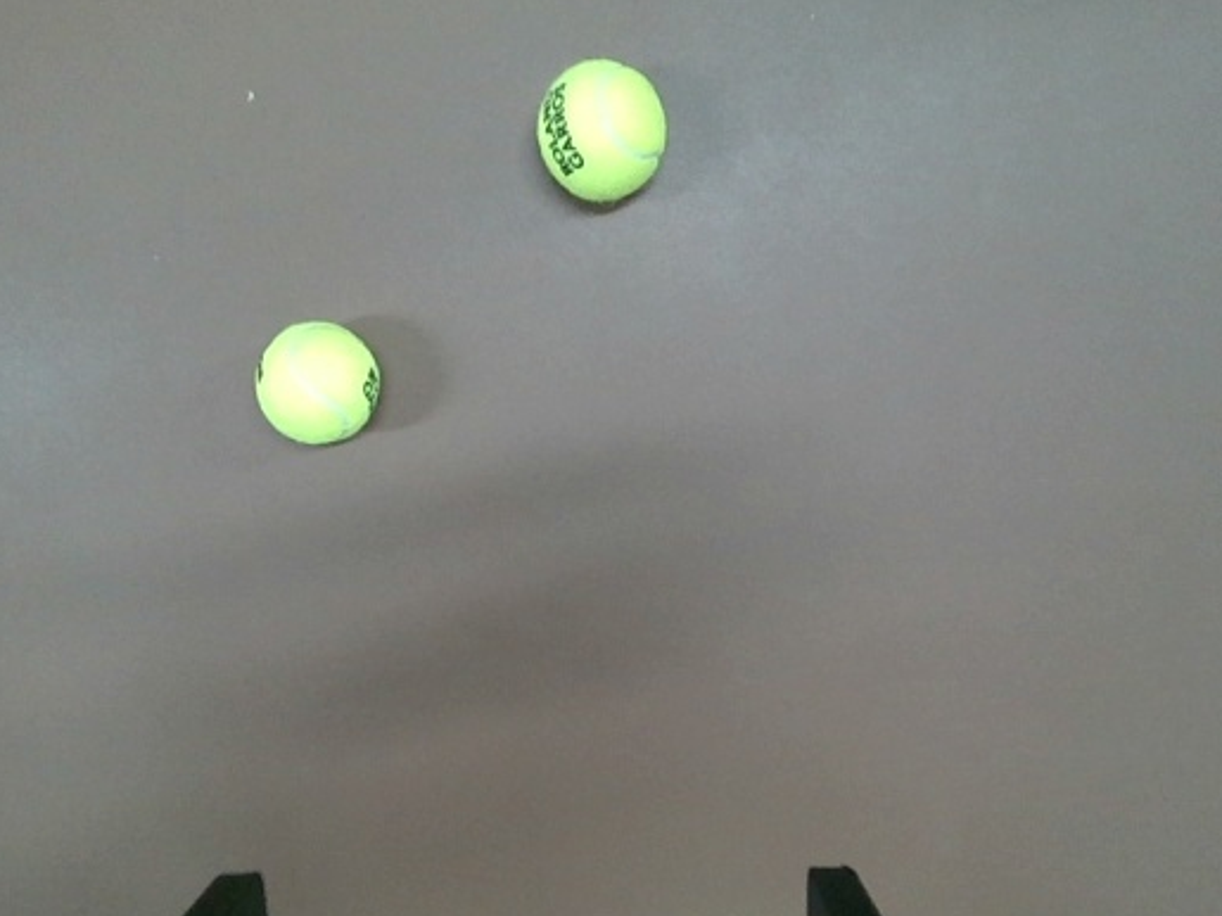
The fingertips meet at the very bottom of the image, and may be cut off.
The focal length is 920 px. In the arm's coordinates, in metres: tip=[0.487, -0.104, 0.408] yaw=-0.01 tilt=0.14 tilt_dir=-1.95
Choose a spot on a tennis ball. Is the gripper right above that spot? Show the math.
Tennis ball: at (601, 131)
Spot straight below the gripper: (607, 484)
Error right in the image ≈ 0.000 m
Error up in the image ≈ 0.191 m
Image right, in the arm's axes = (cos(yaw), sin(yaw)) = (cos(-0.01), sin(-0.01)) = (1.000, -0.010)
Image up, in the arm's axes = (-sin(yaw), cos(yaw)) = (0.010, 1.000)
Move = error right × image right + error up × image up = 0.000 × (1.000, -0.010) + 0.191 × (0.010, 1.000) = (0.002, 0.191) m
Target = tip + move = (0.487, -0.104) + (0.002, 0.191) = (0.489, 0.087) m
Length of the move = √(0.002² + 0.191²) = 0.191 m
Lined up (within 0.02 m)? 0.191 ≥ 0.02, so no
